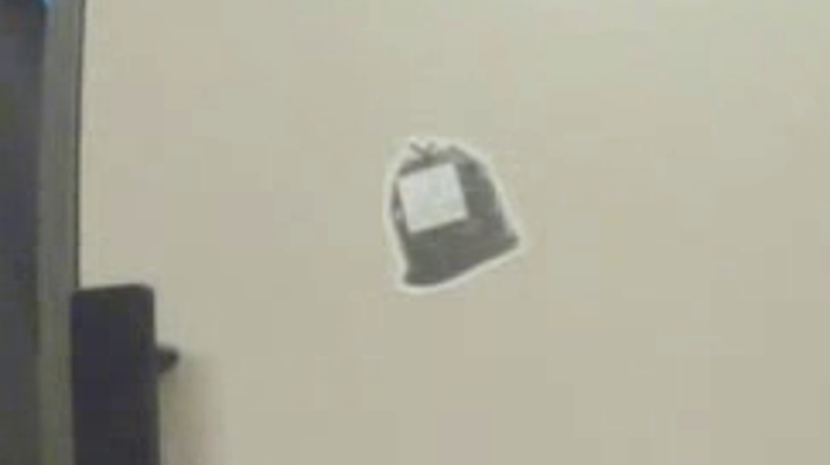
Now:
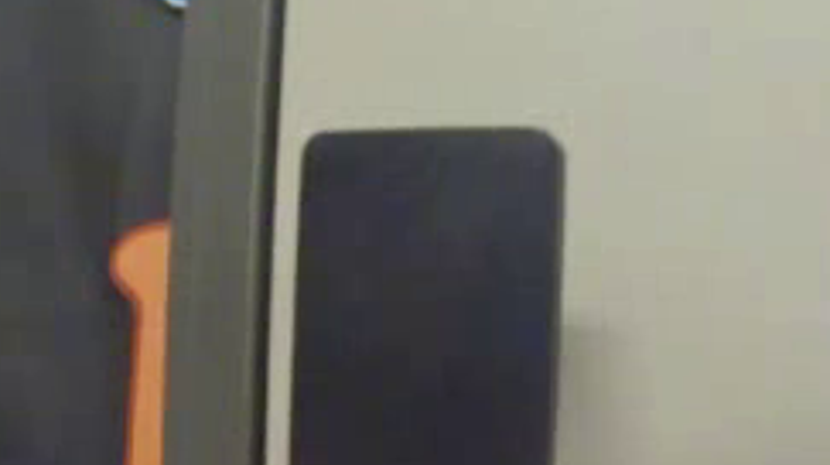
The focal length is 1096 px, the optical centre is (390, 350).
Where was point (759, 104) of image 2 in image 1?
[281, 267]
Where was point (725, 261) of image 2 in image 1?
[268, 339]
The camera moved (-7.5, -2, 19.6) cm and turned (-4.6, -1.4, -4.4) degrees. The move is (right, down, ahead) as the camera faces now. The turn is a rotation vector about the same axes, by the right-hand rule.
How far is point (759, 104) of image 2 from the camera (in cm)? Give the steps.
Same point in image 1: (281, 267)
Lens distortion: too large to triangulate
Estimated depth ≈ 14.6 cm
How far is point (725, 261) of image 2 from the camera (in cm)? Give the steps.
Same point in image 1: (268, 339)
Lens distortion: too large to triangulate
Estimated depth ≈ 14.7 cm
